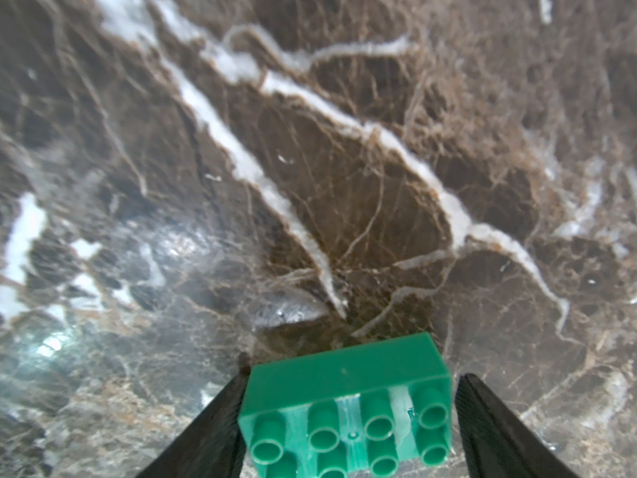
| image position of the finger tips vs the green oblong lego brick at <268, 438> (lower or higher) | higher |
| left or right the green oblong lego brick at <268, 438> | left |
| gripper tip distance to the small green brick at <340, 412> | 0.02 m |
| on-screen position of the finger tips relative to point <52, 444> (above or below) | above |
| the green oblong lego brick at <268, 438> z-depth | 0.07 m |
